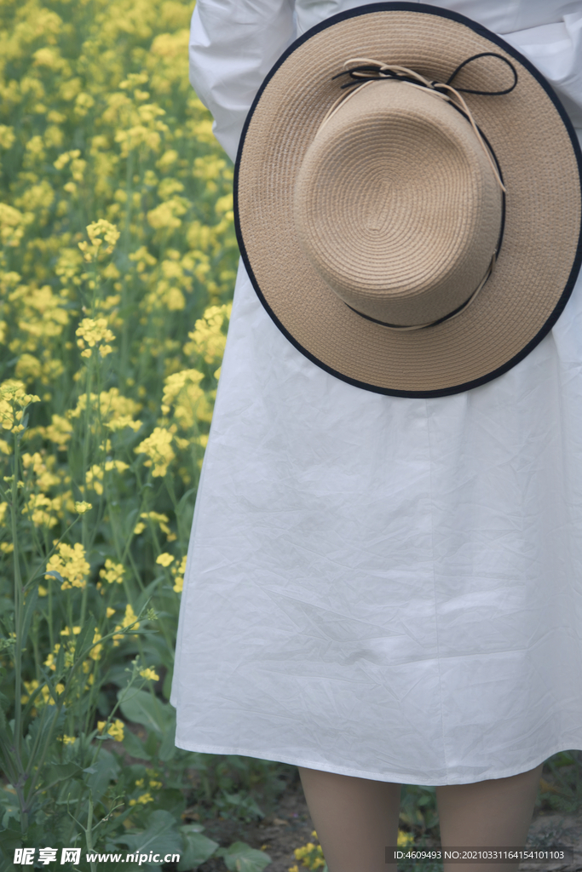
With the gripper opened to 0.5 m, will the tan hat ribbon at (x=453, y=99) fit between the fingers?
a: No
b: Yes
b

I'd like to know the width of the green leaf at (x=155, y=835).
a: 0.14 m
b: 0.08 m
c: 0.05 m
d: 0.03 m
c

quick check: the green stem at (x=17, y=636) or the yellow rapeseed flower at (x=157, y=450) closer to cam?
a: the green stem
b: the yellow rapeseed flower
a

